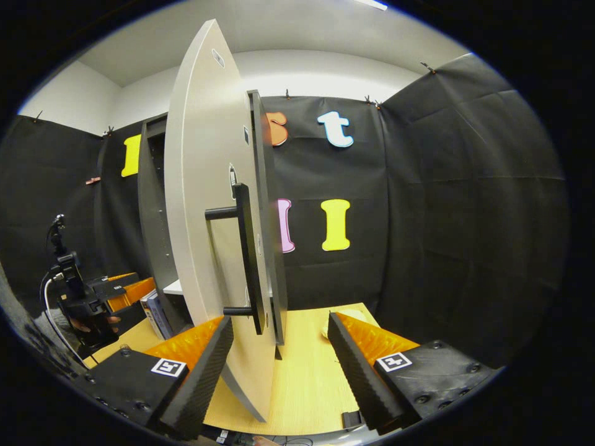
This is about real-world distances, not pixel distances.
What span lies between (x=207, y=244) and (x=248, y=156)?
0.271 meters

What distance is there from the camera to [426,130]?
2.294 ft

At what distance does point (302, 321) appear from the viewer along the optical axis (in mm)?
779

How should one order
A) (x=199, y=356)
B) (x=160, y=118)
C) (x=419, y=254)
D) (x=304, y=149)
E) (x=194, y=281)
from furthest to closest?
(x=304, y=149)
(x=419, y=254)
(x=160, y=118)
(x=194, y=281)
(x=199, y=356)

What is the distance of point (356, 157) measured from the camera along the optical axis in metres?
1.013

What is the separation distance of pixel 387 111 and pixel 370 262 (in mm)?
1026

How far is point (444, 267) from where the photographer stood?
68.0cm

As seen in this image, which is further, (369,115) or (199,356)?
(369,115)

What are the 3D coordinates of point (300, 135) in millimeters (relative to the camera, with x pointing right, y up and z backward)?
(29, 529, -971)

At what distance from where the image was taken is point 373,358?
0.244 ft

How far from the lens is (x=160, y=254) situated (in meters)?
0.501

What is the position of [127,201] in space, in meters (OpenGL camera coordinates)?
(-0.940, 0.147, -0.813)

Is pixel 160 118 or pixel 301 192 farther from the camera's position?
pixel 301 192

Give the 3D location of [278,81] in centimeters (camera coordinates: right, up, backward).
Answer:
(-8.6, 102.2, -96.0)

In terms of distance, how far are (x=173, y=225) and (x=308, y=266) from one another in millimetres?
947

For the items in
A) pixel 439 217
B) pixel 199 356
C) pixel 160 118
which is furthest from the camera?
pixel 439 217

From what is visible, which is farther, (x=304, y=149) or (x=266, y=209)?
(x=304, y=149)

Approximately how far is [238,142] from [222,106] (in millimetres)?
80

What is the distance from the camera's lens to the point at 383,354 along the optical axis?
7.6 centimetres

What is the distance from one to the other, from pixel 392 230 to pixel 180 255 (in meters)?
1.107

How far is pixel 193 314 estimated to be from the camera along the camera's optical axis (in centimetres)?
11.7

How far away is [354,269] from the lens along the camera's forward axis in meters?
1.046

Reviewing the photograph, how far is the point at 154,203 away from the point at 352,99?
1.255 m
